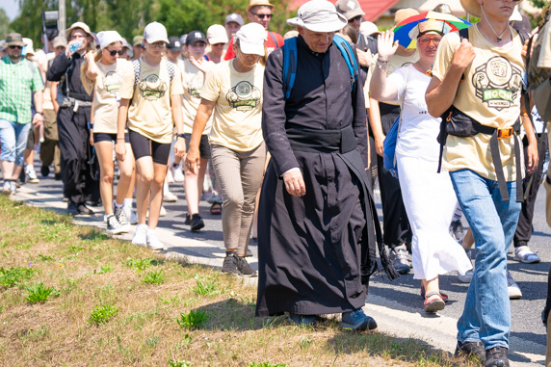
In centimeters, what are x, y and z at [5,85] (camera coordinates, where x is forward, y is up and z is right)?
(1295, 140, -385)

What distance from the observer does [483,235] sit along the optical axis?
4.77 metres

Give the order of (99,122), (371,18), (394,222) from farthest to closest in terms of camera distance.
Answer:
(371,18) → (99,122) → (394,222)

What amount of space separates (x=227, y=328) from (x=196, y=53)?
23.1 ft

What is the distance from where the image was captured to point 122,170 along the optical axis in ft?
32.6

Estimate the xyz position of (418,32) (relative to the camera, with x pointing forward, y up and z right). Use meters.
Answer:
(6.68, 1.13, 1.06)

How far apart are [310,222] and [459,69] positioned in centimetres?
161

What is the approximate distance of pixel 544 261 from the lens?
877 cm

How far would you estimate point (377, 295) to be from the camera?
738 centimetres

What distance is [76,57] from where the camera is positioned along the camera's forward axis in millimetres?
11796

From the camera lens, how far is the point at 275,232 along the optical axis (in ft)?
19.2

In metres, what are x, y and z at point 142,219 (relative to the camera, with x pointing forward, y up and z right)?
(9.51, -0.37, -1.40)

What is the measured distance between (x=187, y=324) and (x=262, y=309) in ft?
1.94

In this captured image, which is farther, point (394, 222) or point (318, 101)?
point (394, 222)

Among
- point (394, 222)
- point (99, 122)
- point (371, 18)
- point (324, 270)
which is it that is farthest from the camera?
point (371, 18)

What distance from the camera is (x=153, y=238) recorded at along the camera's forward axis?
9238 mm

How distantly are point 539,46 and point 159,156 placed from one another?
6.12 meters

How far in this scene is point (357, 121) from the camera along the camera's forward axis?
611 centimetres

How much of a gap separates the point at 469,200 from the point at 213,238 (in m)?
5.63

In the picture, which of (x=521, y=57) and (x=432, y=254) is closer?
(x=521, y=57)

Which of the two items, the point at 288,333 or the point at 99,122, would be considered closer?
the point at 288,333

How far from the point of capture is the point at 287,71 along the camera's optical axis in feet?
19.2

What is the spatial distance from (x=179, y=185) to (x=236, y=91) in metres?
7.89
